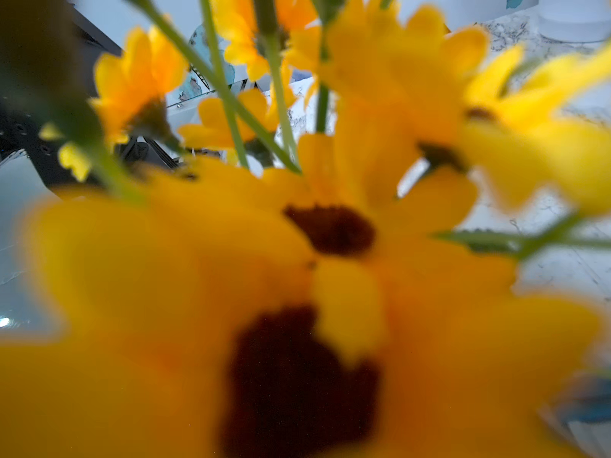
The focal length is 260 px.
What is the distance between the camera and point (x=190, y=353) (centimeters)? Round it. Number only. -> 7
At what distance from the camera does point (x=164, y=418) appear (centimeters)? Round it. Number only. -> 6
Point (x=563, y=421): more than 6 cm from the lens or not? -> Yes.
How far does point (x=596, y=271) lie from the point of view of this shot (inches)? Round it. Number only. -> 5
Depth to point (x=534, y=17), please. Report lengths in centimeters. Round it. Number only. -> 30
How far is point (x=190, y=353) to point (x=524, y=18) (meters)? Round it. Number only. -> 0.48
